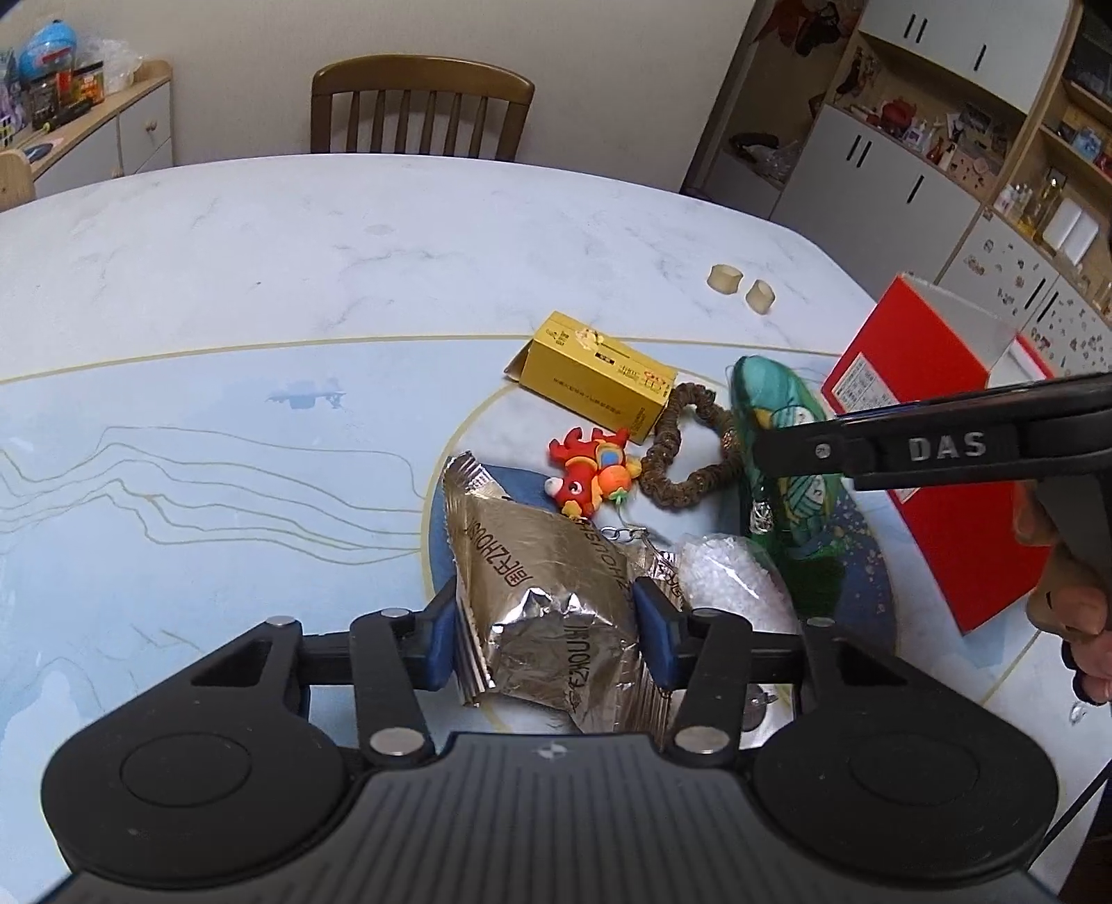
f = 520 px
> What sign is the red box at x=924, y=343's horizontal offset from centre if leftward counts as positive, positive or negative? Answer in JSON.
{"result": "negative"}
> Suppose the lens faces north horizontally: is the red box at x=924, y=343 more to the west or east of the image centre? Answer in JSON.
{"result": "east"}
